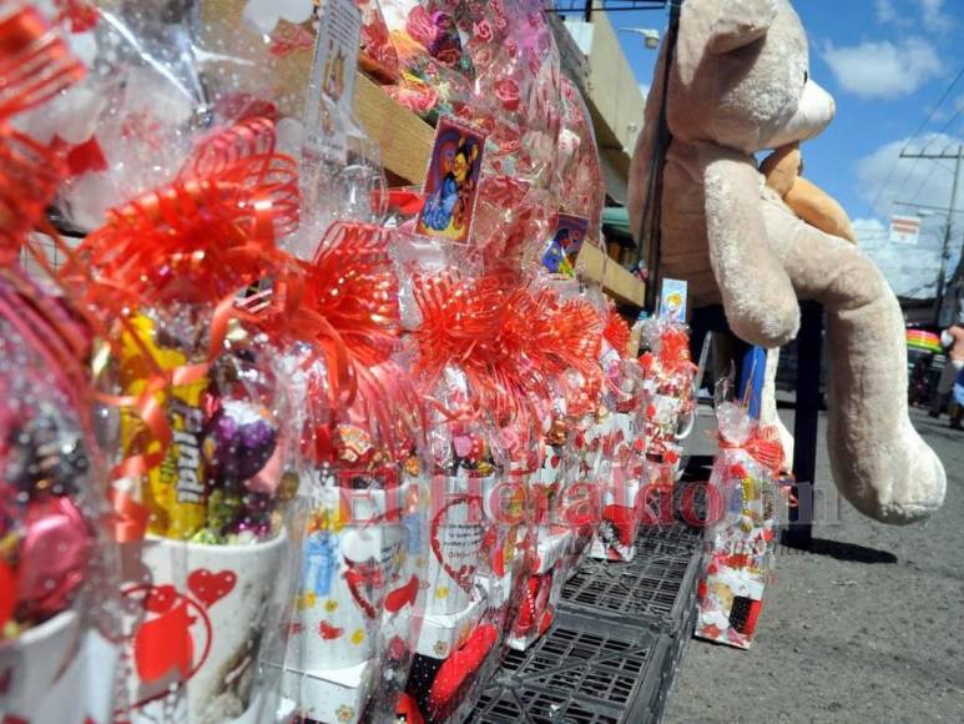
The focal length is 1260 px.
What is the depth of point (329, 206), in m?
0.68
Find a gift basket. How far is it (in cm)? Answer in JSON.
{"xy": [200, 428], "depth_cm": 54.9}
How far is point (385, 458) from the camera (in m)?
0.66
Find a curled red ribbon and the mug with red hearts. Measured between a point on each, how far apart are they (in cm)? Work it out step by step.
Curled red ribbon: pixel (190, 257), depth ~ 55.7 cm
Mug with red hearts: pixel (201, 628), depth ~ 55.3 cm
Gap in the image plane ~ 16.3 cm
Depth gap = 55.7 - 55.3 = 0.4 cm
Total distance = sqrt(gap in the image plane**2 + depth gap**2) = sqrt(16.3**2 + 0.4**2) = 16.3 cm
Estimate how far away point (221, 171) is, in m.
0.56
